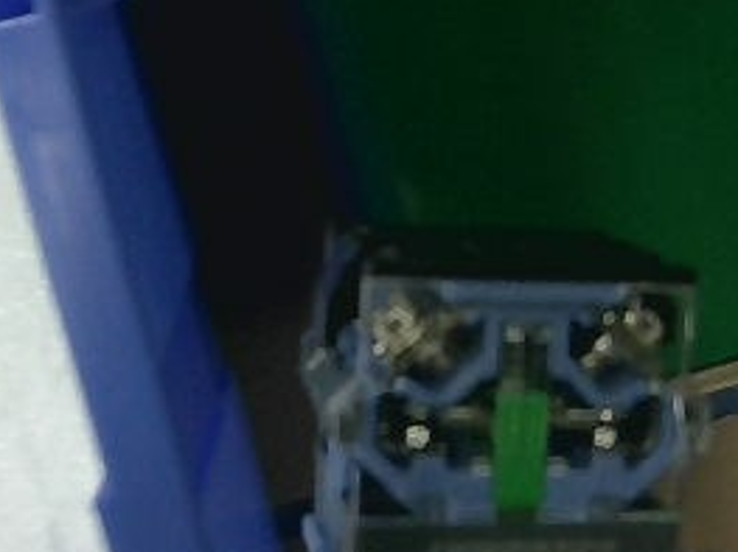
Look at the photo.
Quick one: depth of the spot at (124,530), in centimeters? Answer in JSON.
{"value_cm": 22.6}
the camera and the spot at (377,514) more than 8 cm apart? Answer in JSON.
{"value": true}
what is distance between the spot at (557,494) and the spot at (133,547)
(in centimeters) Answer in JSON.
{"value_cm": 11.1}
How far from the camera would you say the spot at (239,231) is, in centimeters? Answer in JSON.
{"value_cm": 35.3}
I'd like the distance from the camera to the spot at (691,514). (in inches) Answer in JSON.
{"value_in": 15.2}
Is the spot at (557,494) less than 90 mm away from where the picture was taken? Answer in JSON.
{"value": false}
